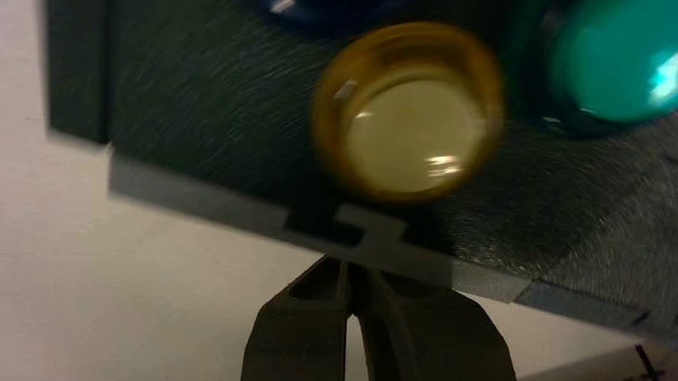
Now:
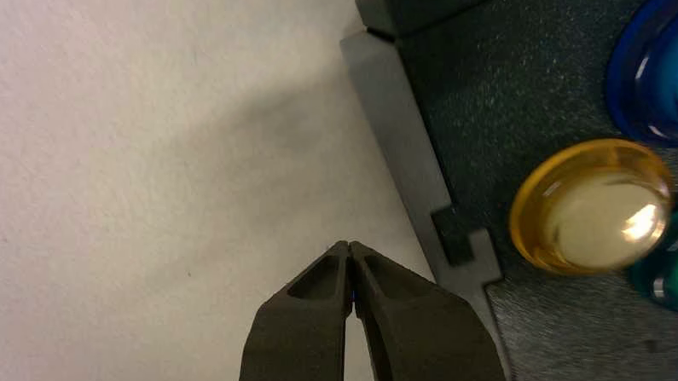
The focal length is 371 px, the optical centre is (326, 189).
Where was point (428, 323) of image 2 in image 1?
on the gripper
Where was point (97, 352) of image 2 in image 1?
out of view
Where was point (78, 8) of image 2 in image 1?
out of view
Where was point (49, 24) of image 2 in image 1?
out of view
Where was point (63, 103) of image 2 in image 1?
out of view
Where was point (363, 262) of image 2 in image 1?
on the gripper
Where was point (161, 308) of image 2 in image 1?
[49, 158]
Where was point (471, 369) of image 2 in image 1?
on the gripper
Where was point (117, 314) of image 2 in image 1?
out of view
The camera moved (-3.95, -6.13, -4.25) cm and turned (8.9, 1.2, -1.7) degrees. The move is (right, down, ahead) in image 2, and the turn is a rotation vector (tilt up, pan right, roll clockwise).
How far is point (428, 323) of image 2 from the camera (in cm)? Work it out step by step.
Match in image 1: it moves with the camera, so can't triangulate
Depth ≈ 7.6 cm
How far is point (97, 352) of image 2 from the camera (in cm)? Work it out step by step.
Match in image 1: out of view, so can't triangulate
Depth ≈ 22.9 cm
